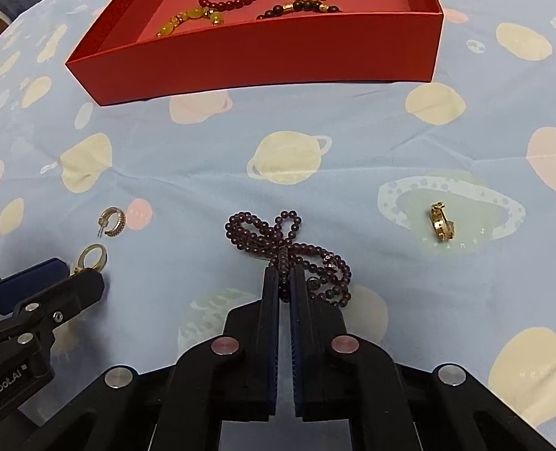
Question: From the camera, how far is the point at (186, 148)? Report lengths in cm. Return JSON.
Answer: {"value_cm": 19.3}

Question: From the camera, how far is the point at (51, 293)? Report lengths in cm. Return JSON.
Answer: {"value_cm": 12.8}

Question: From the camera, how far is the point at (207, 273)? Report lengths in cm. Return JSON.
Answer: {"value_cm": 16.1}

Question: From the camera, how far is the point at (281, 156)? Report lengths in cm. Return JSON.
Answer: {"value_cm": 17.6}

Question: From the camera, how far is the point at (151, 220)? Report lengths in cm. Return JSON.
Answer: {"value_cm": 18.0}

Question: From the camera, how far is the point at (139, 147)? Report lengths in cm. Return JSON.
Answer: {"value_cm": 20.3}

